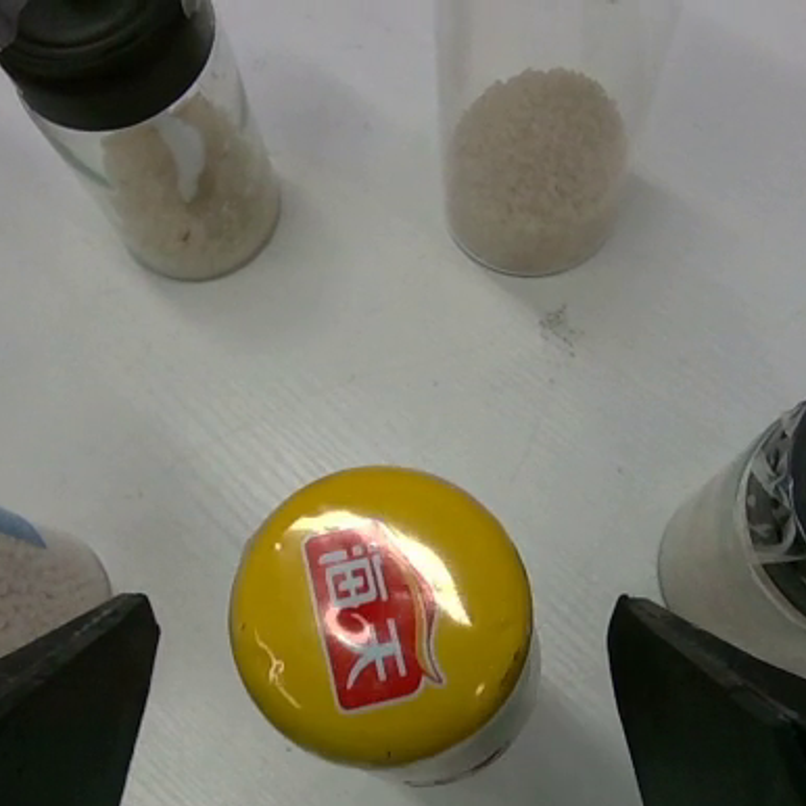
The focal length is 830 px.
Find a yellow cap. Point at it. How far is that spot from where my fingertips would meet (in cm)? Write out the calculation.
Where the fingertips would meet: pixel (377, 613), depth ≈ 14.9 cm
Yellow cap: pixel (381, 596), depth ≈ 8.7 cm
Forward = object depth - fingertip depth = 8.7 - 14.9 = -6.2 cm
Right of the fingertips ≈ 0.0 cm
Down from the fingertips ≈ -1.0 cm
Total distance = √(forward² + right² + down²) = √((-6.2)² + 0.0² + (-1.0)²) = 6.3 cm
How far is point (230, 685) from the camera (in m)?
0.27
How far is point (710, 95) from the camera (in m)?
0.31
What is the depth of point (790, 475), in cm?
16.7
